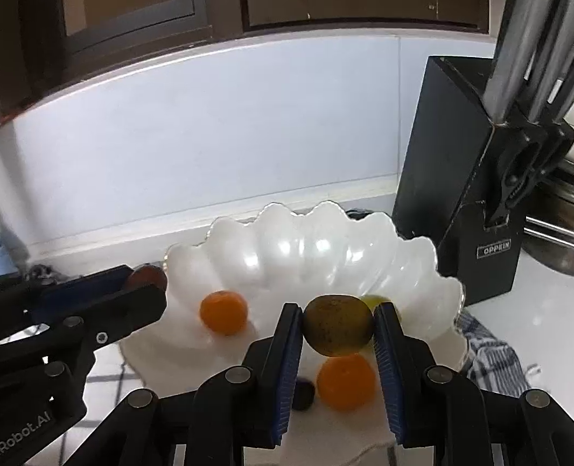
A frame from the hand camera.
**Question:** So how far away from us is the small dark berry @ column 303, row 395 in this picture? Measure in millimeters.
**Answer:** around 231 mm

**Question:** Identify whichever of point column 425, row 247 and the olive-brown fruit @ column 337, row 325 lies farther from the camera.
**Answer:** point column 425, row 247

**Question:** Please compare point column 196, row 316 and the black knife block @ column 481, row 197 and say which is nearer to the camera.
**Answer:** the black knife block @ column 481, row 197

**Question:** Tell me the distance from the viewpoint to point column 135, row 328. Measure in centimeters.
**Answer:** around 12.4 cm

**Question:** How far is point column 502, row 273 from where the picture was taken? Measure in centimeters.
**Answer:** around 28.2 cm

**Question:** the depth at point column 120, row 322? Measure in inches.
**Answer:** around 4.6 in

